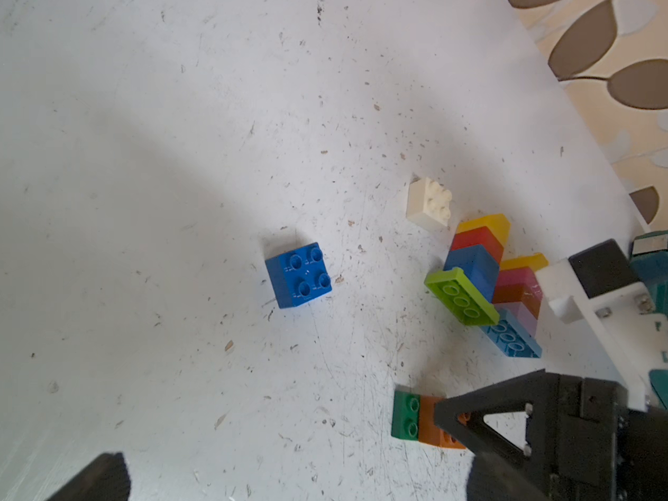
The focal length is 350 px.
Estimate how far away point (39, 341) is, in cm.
16.2
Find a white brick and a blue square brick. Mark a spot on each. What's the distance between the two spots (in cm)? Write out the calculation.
White brick: pixel (430, 202), depth ≈ 29.2 cm
Blue square brick: pixel (297, 275), depth ≈ 21.7 cm
Difference in the image plane ≈ 12.3 cm
Depth difference = 29.2 − 21.7 = 7.5 cm
Straight-line distance = √(difference in the image plane² + depth difference²) = √(12.3² + 7.5²) = 14.4 cm
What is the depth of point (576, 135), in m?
0.54
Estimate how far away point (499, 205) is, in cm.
38.8
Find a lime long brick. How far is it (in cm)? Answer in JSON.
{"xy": [459, 297], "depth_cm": 29.9}
